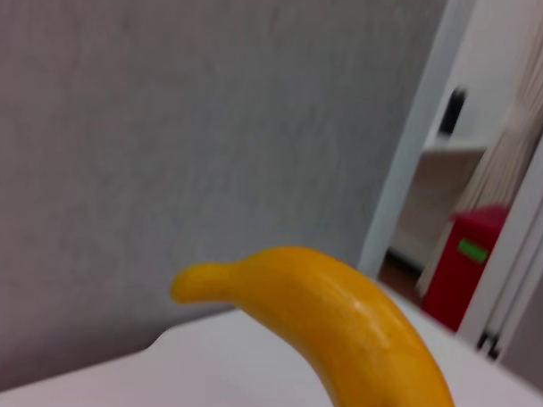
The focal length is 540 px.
Tell me how far into the scene the red bin at (x=464, y=267) sits, measured from the camera. In cm, please. Just the number. -> 216
Tell me how far into the scene the surface at (x=524, y=260) sits, measured from the camera. In cm, please. Just the number. -> 167
Tell me how far into the scene the surface at (x=372, y=257) sits, measured from the camera. In cm, please. Just the number. -> 94
Tell me how far into the scene the surface at (x=289, y=108) sits, measured from the camera. In cm, please. Just the number. -> 63
Tell me how far into the scene the surface at (x=505, y=178) sits, measured from the camera. In cm, please. Just the number. -> 272
